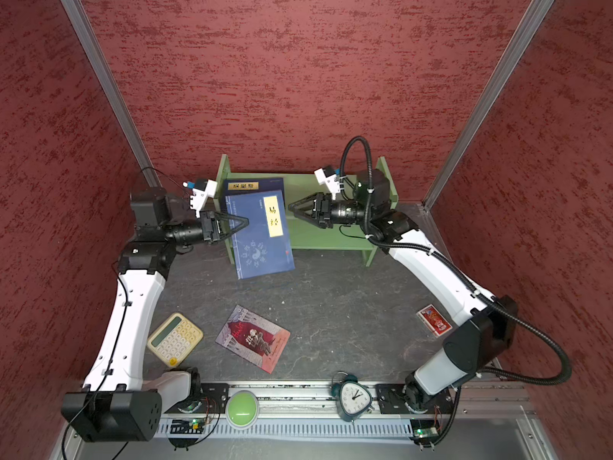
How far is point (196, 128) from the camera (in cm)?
99.7
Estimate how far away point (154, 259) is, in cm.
48.2
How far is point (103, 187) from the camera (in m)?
0.858
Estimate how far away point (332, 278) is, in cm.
99.0
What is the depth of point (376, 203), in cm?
57.6
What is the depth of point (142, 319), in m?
0.439
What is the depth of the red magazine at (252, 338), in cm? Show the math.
Edge pixels: (223, 324), (281, 353)
Actual size: about 20.2 cm
Size in pixels = sqrt((281 - 223)^2 + (353 - 324)^2) = 65 px
Focal length: about 280 px
Depth = focal length * actual size / size in pixels = 280 * 20.2 / 65 = 87.0 cm
